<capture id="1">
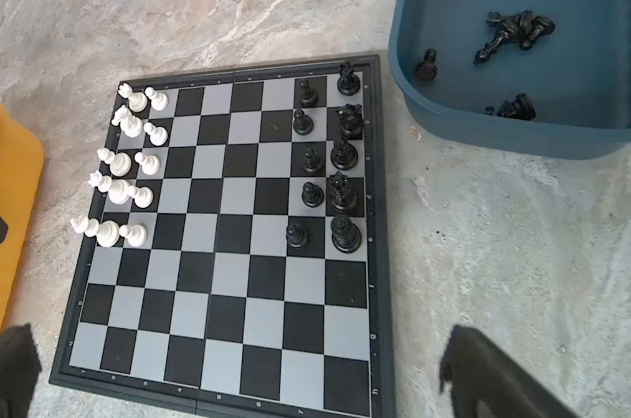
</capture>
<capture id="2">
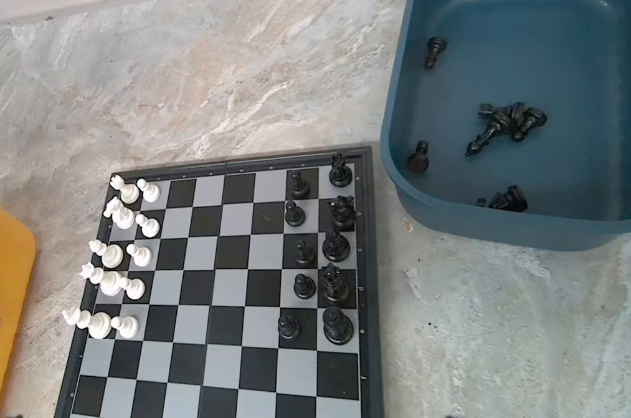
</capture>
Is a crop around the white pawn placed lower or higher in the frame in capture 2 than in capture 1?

lower

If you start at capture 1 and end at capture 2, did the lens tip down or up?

up

